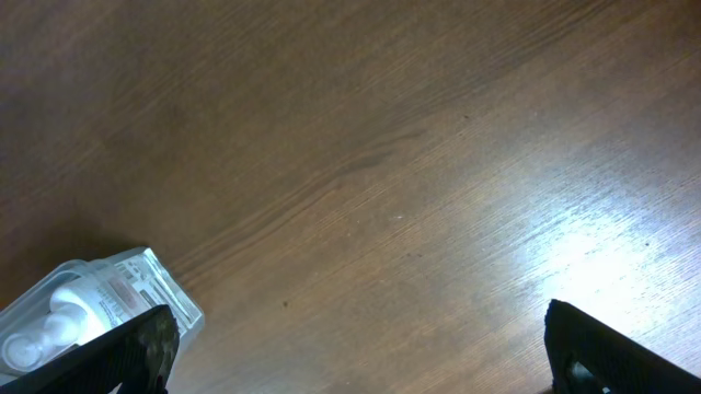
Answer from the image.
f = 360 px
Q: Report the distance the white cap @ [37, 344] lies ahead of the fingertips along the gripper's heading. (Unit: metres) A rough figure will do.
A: 0.13
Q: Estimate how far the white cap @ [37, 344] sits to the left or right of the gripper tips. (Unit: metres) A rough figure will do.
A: left 0.24
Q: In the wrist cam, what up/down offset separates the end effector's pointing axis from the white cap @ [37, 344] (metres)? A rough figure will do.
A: down 0.15
